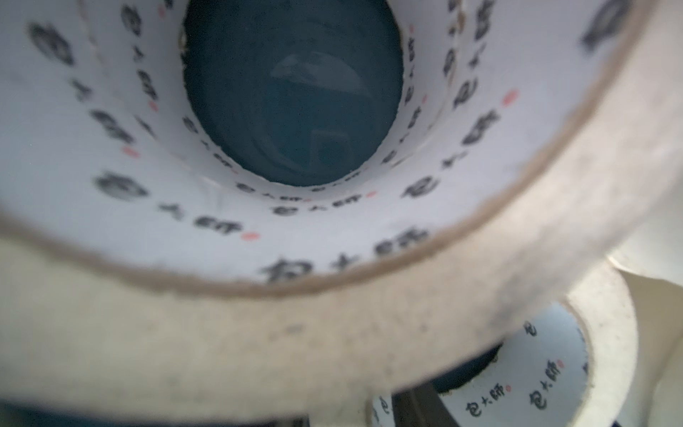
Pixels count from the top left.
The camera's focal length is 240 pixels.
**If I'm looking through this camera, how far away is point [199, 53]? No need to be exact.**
8 cm.

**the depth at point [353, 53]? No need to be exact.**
9 cm.

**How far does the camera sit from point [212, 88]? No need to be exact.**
9 cm.

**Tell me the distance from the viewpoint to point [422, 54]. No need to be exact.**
7 cm.

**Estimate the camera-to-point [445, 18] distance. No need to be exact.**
6 cm.

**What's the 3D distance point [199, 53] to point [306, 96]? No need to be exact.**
4 cm.

